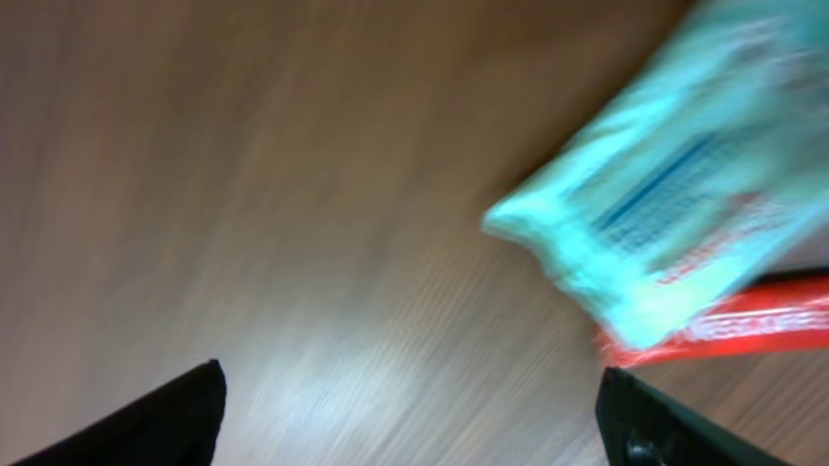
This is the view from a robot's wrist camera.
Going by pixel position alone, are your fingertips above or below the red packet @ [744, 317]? Below.
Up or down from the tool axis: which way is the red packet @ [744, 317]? Down.
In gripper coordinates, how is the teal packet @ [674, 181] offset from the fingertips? Right: 0.099 meters, up: 0.023 meters, forward: 0.080 meters.
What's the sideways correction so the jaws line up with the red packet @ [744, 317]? Right: 0.130 meters.
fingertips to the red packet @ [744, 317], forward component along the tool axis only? 0.063 meters.
